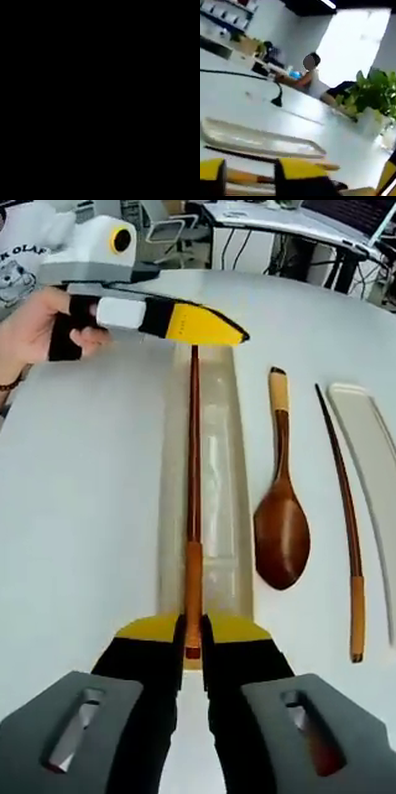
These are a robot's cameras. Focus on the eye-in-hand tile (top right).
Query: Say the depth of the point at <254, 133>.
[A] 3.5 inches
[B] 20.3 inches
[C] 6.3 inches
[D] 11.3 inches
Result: D
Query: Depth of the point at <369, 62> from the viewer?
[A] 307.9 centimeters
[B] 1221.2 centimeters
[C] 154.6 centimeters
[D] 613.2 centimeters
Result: A
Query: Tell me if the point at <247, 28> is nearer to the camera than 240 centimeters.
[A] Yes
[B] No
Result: B
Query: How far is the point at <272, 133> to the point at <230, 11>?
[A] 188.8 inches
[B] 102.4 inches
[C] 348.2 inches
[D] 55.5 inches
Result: A
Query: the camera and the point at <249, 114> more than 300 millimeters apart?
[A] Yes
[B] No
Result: A
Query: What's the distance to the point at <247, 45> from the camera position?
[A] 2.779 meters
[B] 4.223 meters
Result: A
